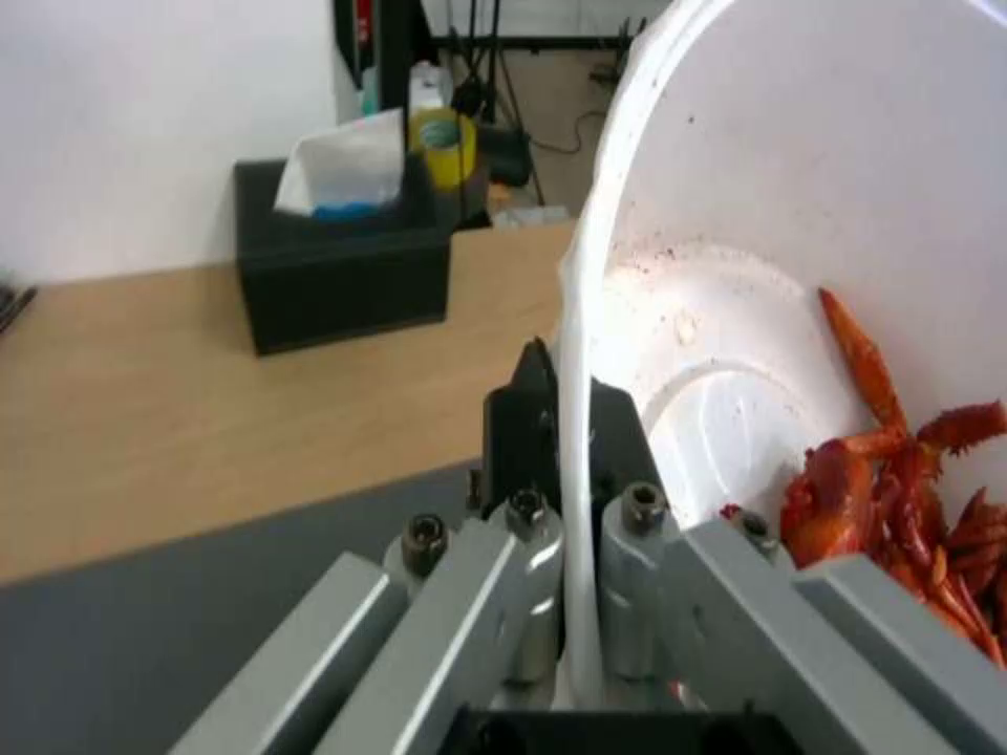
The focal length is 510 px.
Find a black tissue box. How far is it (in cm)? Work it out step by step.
Location: (323, 281)
Endpoints: (237, 258), (449, 250)
Size in pixels = √((449 − 237)² + (258 − 250)²) = 212 px
Actual size ≈ 20.6 cm
Distance from the camera = focal length × actual size / size in pixels = 510 × 20.6 / 212 = 49.6 cm
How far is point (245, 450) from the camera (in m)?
0.486
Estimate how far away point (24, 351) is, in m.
0.507
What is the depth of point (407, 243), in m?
0.529
